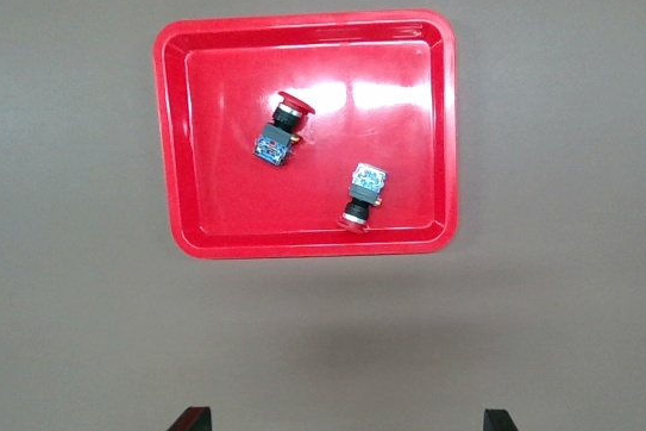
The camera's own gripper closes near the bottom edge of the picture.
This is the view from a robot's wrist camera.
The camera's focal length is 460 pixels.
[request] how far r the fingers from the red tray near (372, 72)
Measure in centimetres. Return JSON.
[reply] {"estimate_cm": 44.9}
